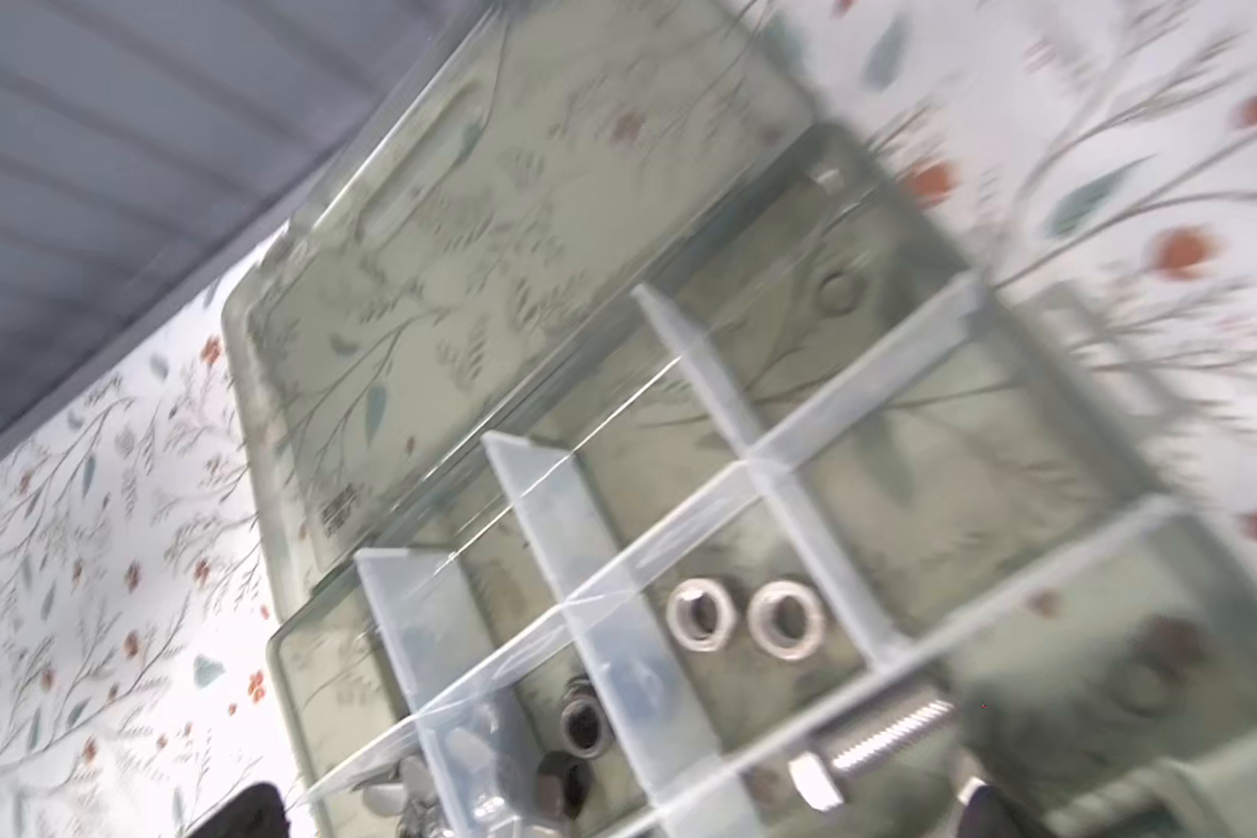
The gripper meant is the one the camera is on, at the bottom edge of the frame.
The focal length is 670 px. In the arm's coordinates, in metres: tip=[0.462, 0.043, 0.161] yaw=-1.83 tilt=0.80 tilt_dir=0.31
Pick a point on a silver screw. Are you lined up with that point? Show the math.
Silver screw: at (872, 748)
Spot straight below the gripper: (836, 672)
Offset right in the image ≈ 0.012 m
Offset up in the image ≈ -0.019 m
Image right, in the arm's axes = (cos(yaw), sin(yaw)) = (cos(-1.83), sin(-1.83)) = (-0.256, -0.967)
Image up, in the arm's axes = (-sin(yaw), cos(yaw)) = (0.967, -0.256)
Move = offset right * image right + offset up * image up = 0.012 * (-0.256, -0.967) + (-0.019) * (0.967, -0.256) = (-0.021, -0.007) m
Target = tip + move = (0.462, 0.043) + (-0.021, -0.007) = (0.441, 0.036) m
Length of the move = sqrt((-0.021)^2 + (-0.007)^2) = 0.022 m
Lined up (within 0.02 m)? 0.022 >= 0.02, so no
